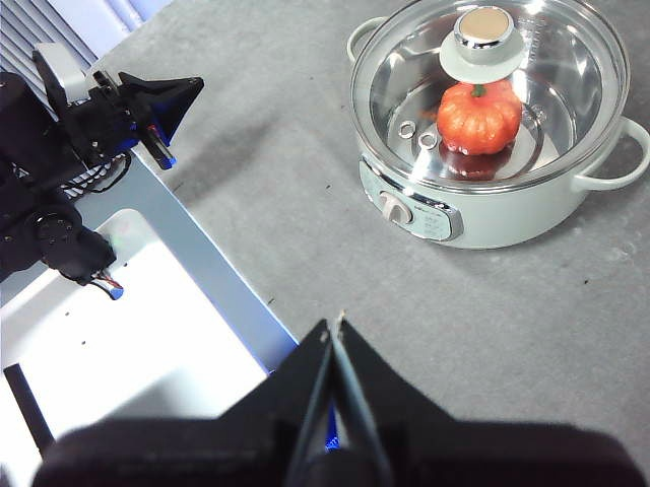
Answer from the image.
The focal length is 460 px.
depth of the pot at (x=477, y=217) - 40.7 cm
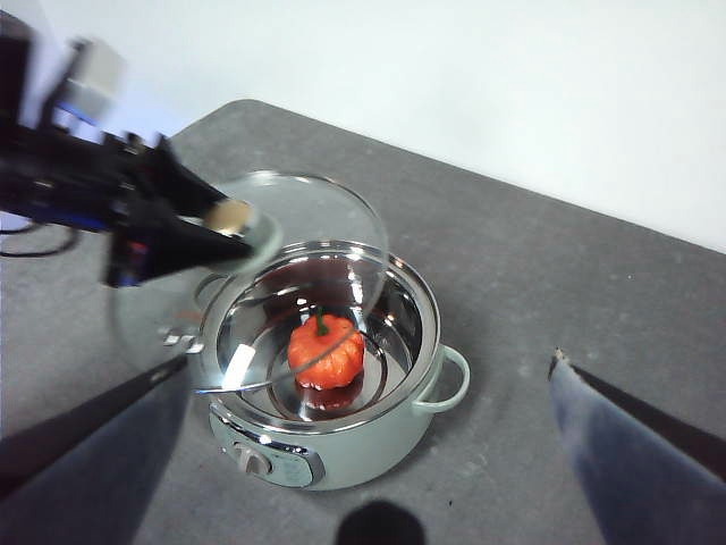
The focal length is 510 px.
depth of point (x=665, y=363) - 62.2 cm
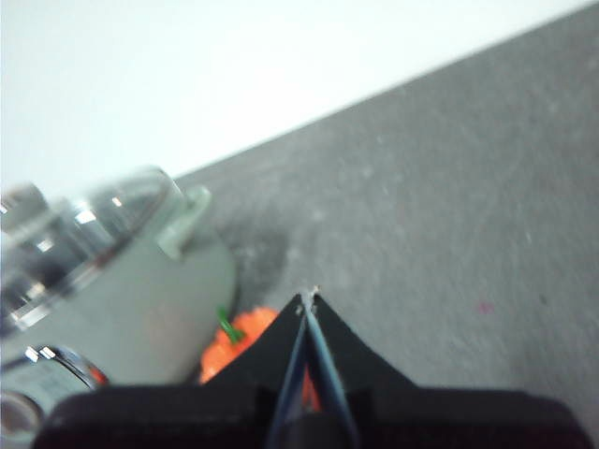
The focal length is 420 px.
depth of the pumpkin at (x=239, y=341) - 29.9 cm
